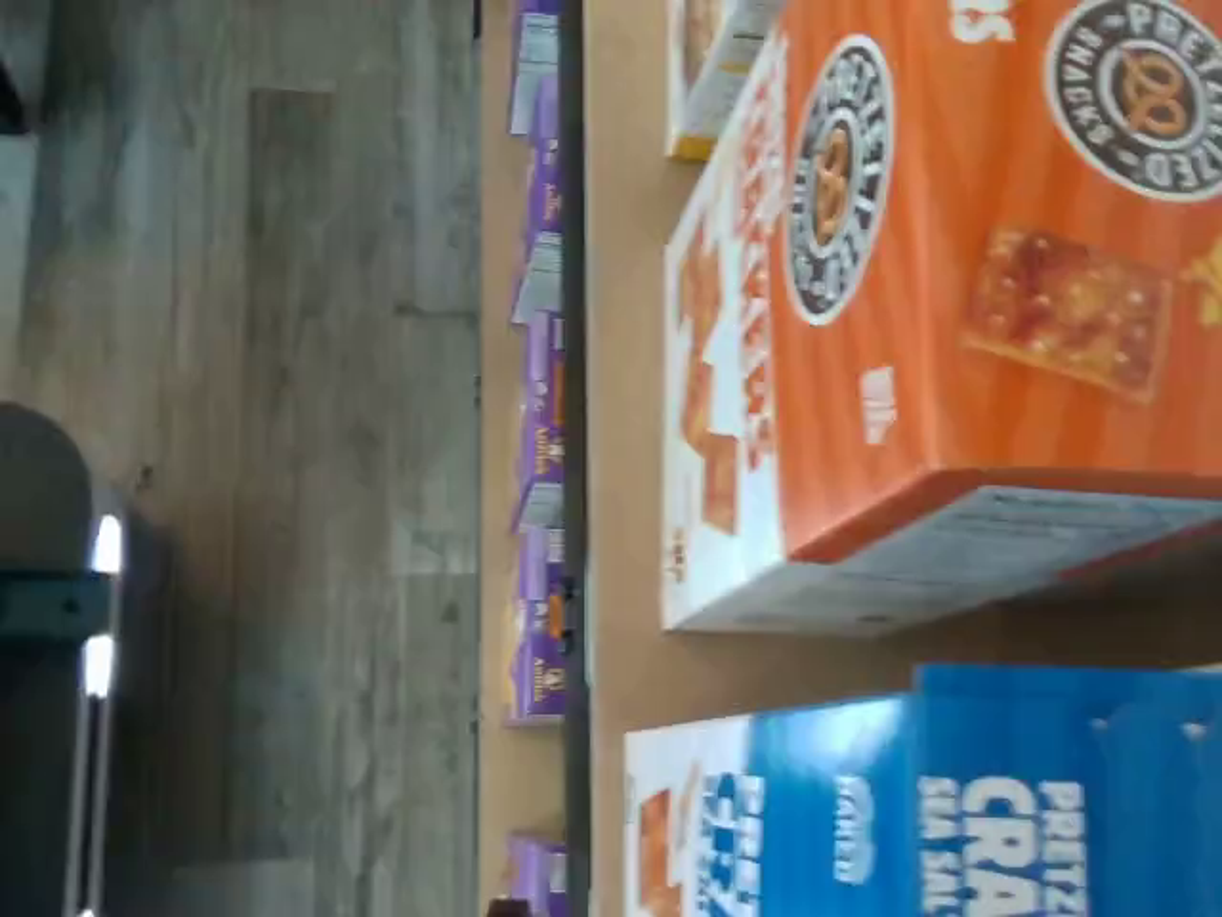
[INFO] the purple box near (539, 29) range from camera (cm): 99
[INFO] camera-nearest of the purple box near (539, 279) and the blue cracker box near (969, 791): blue cracker box
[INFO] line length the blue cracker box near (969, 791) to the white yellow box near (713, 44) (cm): 27
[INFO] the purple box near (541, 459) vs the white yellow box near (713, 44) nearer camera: white yellow box
